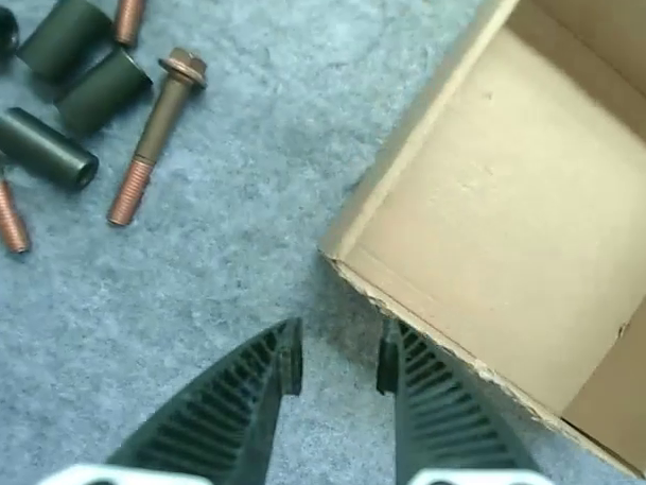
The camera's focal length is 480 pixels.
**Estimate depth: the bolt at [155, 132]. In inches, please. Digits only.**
7.7

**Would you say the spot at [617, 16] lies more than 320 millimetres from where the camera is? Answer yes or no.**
No.

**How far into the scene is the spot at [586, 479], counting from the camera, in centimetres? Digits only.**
23.6

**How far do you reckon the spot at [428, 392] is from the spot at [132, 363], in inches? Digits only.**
6.0

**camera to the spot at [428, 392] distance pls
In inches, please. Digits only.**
3.8

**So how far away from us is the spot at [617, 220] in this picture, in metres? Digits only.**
0.230

